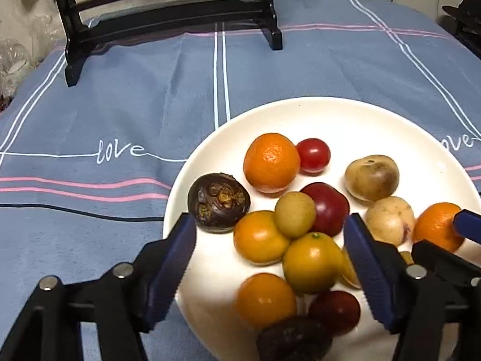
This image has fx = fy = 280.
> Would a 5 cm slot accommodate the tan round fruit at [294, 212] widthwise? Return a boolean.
True
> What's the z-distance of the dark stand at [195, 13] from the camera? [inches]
16 in
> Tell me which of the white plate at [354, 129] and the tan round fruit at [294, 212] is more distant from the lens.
The white plate
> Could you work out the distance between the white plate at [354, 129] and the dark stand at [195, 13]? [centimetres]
32 cm
